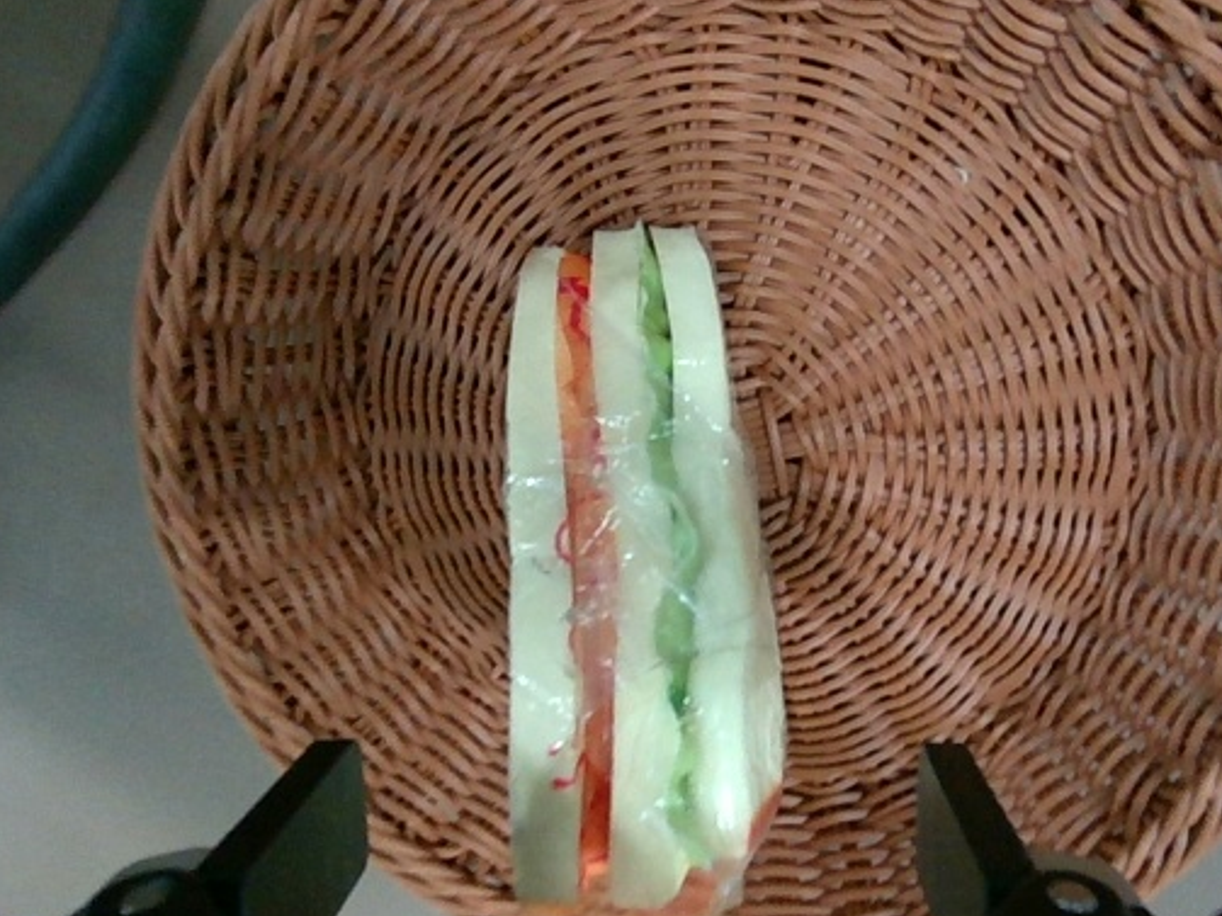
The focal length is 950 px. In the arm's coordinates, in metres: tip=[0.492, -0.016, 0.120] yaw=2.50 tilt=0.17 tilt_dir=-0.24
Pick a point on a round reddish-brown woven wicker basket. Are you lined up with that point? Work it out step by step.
Round reddish-brown woven wicker basket: pixel (1101, 346)
Spot straight below the gripper: (658, 731)
Gap right in the image ≈ 0.094 m
Gap up in the image ≈ 0.060 m
Image right, in the arm's axes = (cos(yaw), sin(yaw)) = (cos(2.50), sin(2.50)) = (-0.801, 0.598)
Image up, in the arm's axes = (-sin(yaw), cos(yaw)) = (-0.598, -0.801)
Move = gap right × image right + gap up × image up = 0.094 × (-0.801, 0.598) + 0.060 × (-0.598, -0.801) = (-0.111, 0.008) m
New position = tip + move = (0.492, -0.016) + (-0.111, 0.008) = (0.381, -0.008) m
Distance to move = √((-0.111)² + 0.008²) = 0.111 m
Lined up (within 0.02 m)? 0.111 ≥ 0.02, so no
